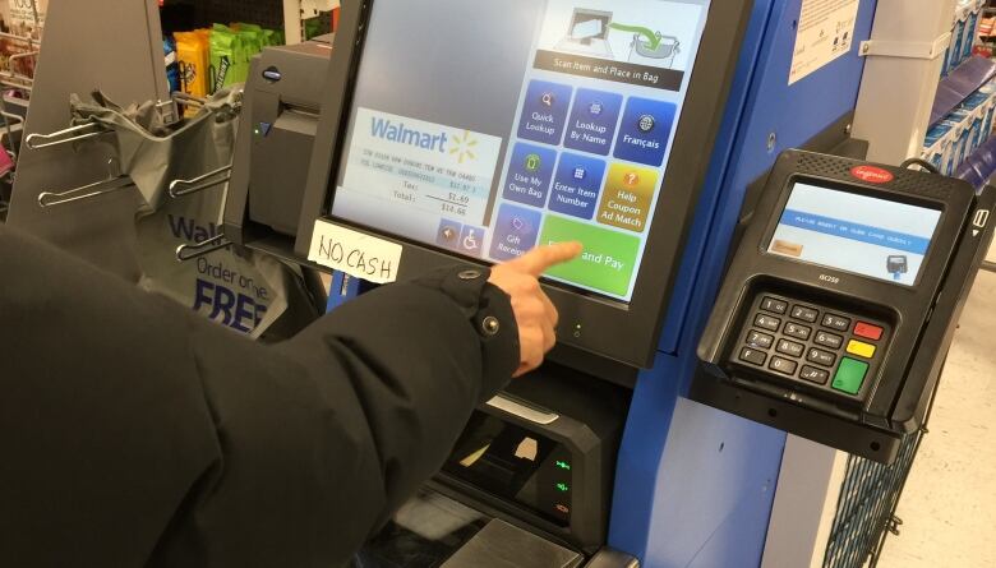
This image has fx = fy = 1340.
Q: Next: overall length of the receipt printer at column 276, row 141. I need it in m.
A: 0.20
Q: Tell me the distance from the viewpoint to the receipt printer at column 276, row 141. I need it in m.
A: 1.28
